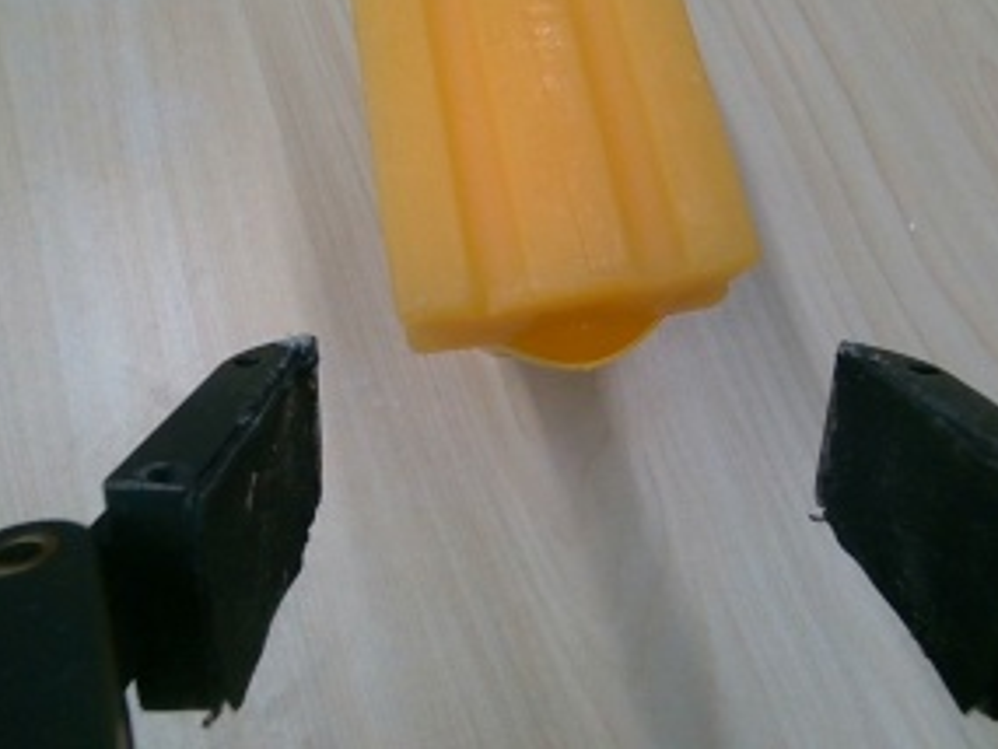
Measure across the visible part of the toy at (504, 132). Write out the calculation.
Real size ~ 7.0 cm
Endpoints: (371, 152), (714, 103)
Apparent size = sqrt((714 - 371)**2 + (152 - 103)**2) = 346 px
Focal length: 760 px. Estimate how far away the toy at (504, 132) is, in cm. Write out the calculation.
Depth = focal length * real size / apparent size = 760 * 7.0 / 346 = 15.4 cm
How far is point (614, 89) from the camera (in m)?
0.154
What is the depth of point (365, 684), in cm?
20.0
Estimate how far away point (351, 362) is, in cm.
22.8
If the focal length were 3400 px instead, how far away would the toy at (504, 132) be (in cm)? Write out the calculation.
Depth = focal length * real size / apparent size = 3400 * 7.0 / 346 = 68.8 cm
